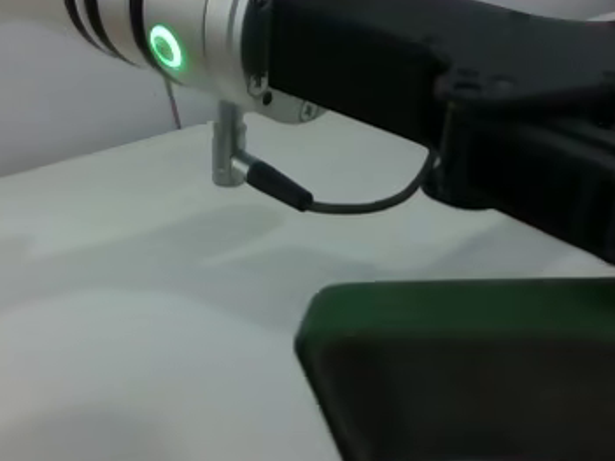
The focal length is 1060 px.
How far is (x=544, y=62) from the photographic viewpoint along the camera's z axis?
18.5cm

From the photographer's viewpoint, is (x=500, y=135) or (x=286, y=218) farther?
(x=286, y=218)

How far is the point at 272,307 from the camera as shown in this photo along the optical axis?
17.20 inches

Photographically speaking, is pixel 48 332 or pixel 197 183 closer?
pixel 48 332

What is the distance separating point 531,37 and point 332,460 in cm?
16.5

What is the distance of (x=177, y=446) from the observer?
0.346 m

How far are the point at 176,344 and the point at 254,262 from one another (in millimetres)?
78

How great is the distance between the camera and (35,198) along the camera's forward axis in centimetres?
64.0

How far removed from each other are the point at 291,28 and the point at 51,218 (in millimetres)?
410

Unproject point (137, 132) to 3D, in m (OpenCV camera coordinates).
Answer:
(-0.116, -0.067, 0.720)

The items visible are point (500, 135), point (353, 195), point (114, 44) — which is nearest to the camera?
point (500, 135)

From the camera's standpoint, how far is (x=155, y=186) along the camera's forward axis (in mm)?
620

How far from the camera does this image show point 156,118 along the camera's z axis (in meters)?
0.722

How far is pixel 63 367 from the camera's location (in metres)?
0.418

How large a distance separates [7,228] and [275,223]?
0.168m

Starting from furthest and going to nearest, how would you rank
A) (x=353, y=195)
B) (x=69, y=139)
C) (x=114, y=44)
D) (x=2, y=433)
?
(x=69, y=139) > (x=353, y=195) > (x=2, y=433) > (x=114, y=44)

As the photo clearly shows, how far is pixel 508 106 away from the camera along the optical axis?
170mm

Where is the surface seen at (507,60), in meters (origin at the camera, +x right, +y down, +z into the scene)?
(0.034, -0.029, 0.185)

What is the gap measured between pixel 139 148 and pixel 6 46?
10.6 cm

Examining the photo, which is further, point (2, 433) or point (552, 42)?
point (2, 433)

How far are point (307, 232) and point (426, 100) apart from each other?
31.9cm

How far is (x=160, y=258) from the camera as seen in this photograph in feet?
1.678

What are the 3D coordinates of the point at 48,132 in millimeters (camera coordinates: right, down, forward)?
(-172, -65, 701)
